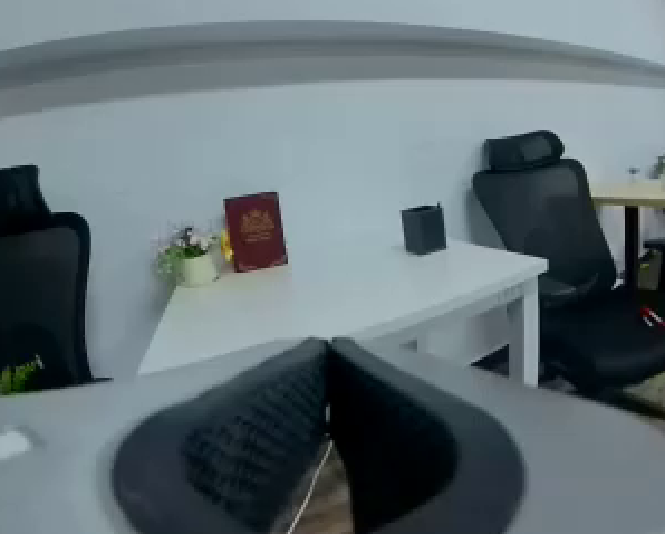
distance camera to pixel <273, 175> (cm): 102.8
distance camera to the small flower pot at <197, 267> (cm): 88.6
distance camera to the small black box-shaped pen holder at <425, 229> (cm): 86.6
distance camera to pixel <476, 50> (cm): 119.3
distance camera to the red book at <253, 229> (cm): 96.4
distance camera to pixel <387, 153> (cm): 114.7
